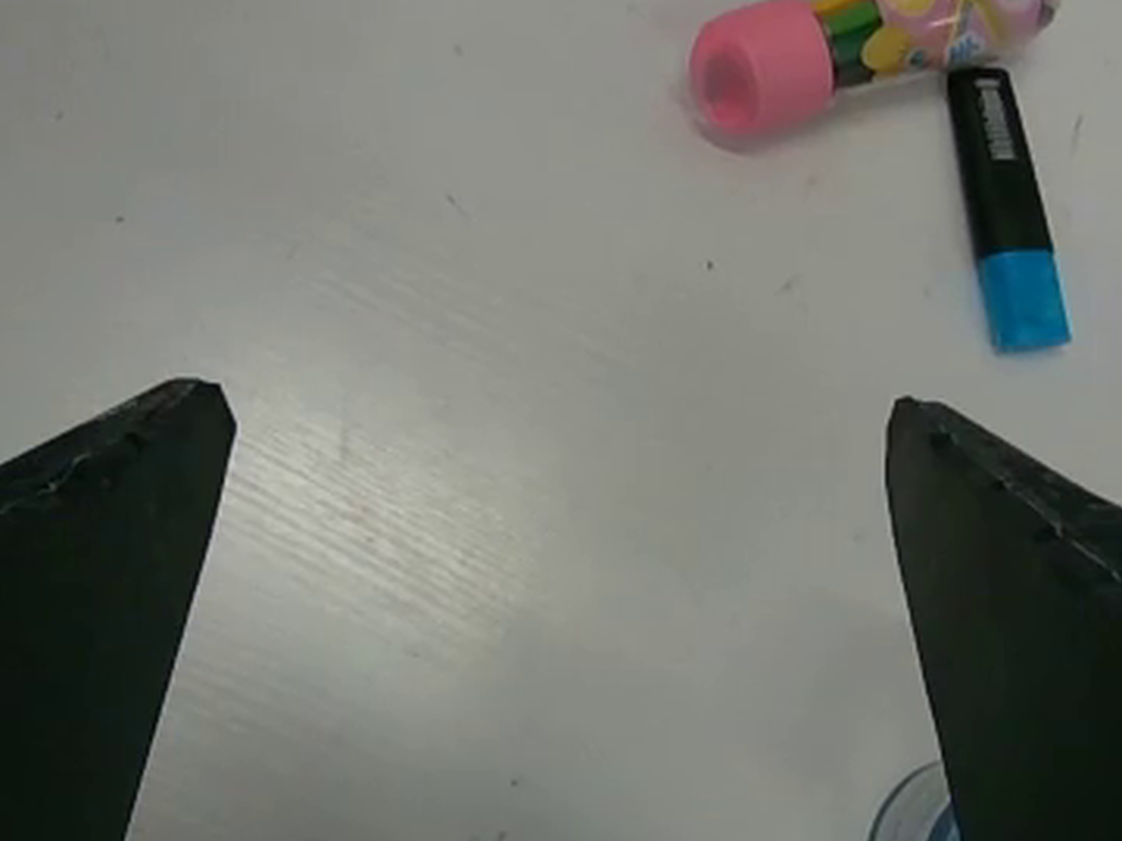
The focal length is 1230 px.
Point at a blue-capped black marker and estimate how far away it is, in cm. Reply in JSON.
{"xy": [995, 169], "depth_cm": 43.1}
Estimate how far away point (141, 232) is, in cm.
38.9
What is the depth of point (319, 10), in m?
0.421
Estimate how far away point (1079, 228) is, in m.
0.445
